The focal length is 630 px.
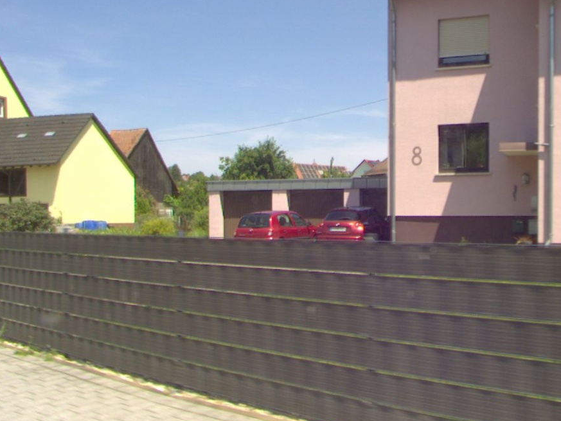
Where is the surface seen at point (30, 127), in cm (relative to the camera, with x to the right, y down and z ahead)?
(-1456, -470, 3998)

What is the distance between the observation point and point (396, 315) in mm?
3907

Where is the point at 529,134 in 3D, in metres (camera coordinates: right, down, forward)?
(6.62, -1.96, 16.09)

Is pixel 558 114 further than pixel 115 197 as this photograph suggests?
No

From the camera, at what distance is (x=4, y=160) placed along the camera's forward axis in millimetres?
38232

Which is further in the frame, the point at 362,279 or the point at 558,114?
the point at 558,114

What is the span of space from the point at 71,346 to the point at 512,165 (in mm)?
12925

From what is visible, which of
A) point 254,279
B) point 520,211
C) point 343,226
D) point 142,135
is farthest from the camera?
point 142,135

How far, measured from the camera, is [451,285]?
3604mm

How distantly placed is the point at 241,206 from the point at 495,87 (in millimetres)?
12977

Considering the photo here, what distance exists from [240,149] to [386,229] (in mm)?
60640

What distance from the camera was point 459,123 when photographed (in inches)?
669

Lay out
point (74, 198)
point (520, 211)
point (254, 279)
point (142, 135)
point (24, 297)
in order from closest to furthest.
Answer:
point (254, 279), point (24, 297), point (520, 211), point (74, 198), point (142, 135)

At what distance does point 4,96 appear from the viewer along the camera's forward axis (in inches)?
1697

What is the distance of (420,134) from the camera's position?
17.5 meters

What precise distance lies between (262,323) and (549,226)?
11.7 metres

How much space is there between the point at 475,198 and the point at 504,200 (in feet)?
2.53

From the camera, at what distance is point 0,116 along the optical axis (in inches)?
1682

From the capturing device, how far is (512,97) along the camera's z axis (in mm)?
16325

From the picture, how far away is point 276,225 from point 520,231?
754 cm

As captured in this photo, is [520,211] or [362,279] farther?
[520,211]

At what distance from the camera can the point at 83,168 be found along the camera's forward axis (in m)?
38.0

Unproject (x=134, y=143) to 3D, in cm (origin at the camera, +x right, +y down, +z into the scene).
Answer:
(-1435, -651, 6646)
